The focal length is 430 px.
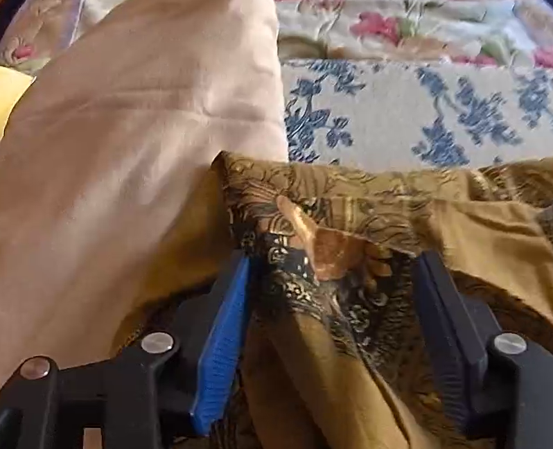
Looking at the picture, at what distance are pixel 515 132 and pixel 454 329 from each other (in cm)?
19.4

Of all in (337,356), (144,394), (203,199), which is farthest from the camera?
(203,199)

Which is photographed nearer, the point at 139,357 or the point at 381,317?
the point at 139,357

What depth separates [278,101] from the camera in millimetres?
192

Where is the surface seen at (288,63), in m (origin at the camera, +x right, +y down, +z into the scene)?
(0.006, -0.098, 0.248)

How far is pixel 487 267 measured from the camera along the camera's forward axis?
0.144 metres

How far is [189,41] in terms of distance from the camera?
0.601 feet

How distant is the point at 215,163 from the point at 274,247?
0.172ft

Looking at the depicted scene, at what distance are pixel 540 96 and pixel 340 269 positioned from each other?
21.4 centimetres

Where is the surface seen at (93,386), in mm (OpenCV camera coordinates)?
(-36, 33, 74)

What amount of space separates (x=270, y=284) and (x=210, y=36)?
0.126m

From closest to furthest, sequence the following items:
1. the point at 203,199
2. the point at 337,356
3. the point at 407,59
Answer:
the point at 337,356 → the point at 203,199 → the point at 407,59

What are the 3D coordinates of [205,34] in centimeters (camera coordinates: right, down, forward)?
(-3.5, -8.7, 18.4)

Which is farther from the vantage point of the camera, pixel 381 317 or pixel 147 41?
pixel 147 41

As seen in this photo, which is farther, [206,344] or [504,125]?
[504,125]

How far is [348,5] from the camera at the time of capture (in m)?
0.737

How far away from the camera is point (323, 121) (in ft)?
0.740

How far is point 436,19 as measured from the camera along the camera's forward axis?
0.724m

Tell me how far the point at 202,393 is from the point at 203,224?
8.2cm

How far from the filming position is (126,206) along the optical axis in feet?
0.512

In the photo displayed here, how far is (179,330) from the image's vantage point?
8.7cm

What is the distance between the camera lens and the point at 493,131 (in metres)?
0.223

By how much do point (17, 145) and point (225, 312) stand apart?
15.3 cm
